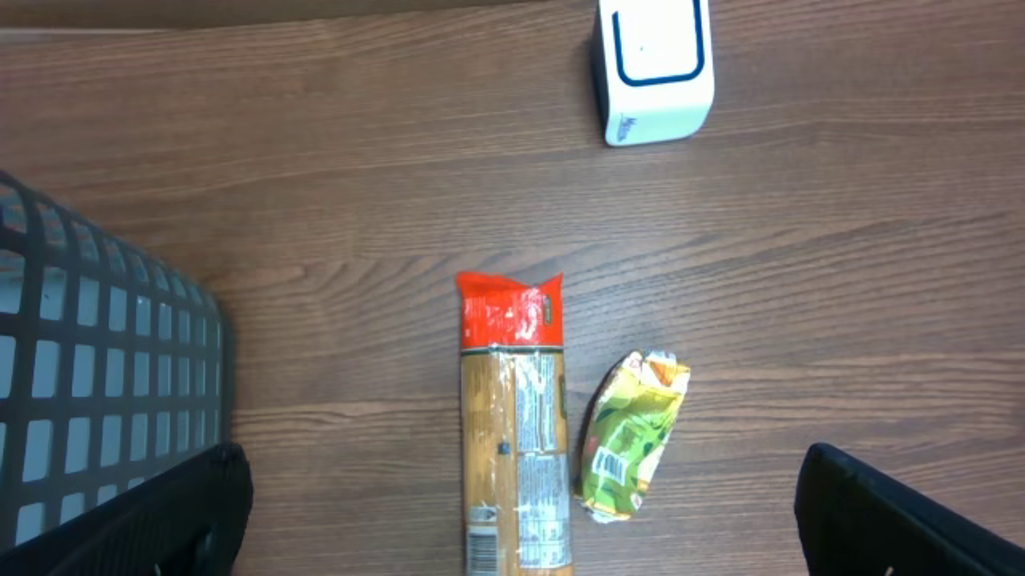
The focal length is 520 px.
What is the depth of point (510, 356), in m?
0.413
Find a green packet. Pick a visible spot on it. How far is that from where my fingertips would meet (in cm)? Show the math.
Where the fingertips would meet: pixel (509, 473), depth ≈ 9.5 cm
Green packet: pixel (643, 391), depth ≈ 40.7 cm
Forward = object depth − fingertip depth = 40.7 − 9.5 = 31.2 cm
Right of the fingertips ≈ 10.1 cm
Down from the fingertips ≈ 4.6 cm
Distance = √(forward² + right² + down²) = √(31.2² + 10.1² + 4.6²) = 33.1 cm
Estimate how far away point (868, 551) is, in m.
0.069
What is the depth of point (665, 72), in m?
0.427
